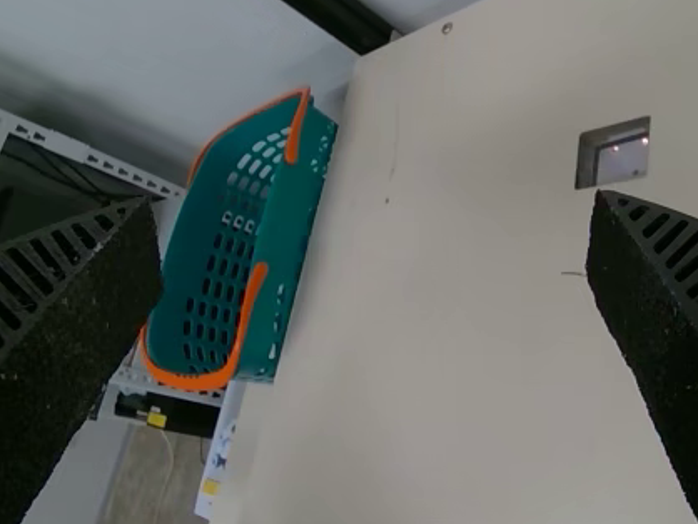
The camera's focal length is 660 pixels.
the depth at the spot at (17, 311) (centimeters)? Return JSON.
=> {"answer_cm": 8.7}
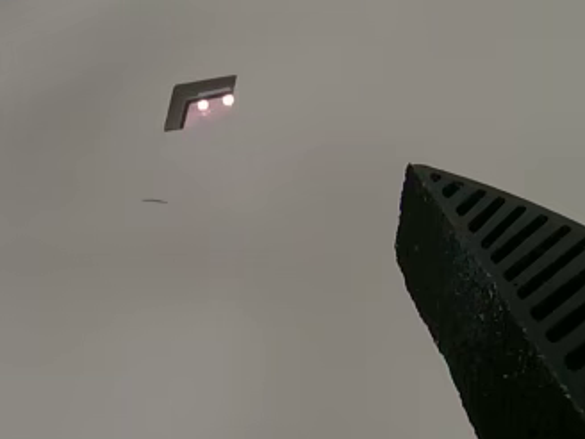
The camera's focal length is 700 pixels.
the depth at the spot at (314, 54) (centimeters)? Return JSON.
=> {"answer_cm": 57.9}
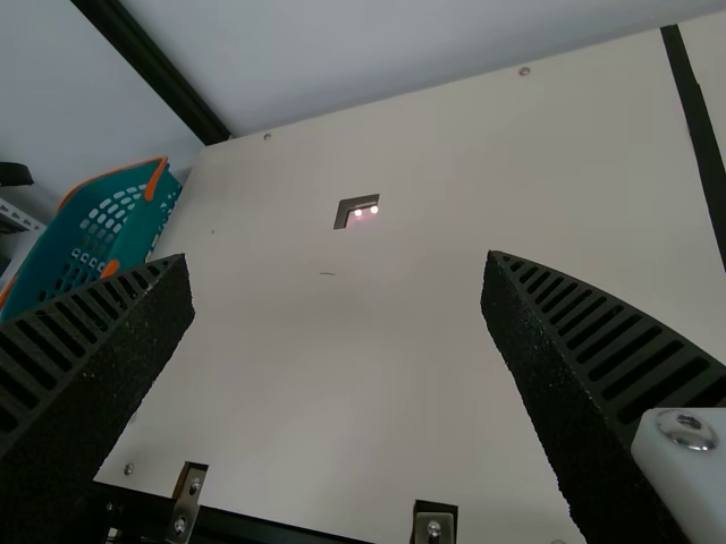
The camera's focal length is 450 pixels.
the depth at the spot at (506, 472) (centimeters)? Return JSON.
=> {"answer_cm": 37.3}
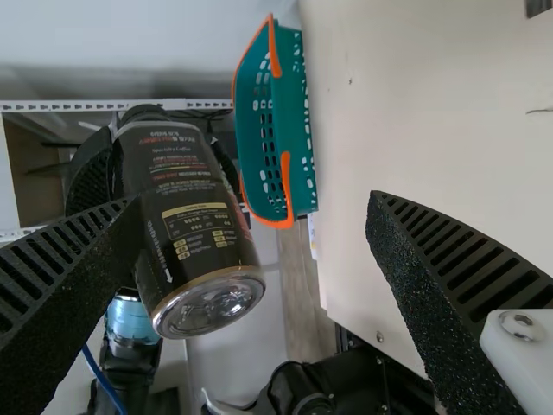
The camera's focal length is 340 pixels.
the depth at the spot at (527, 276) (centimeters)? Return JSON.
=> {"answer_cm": 7.0}
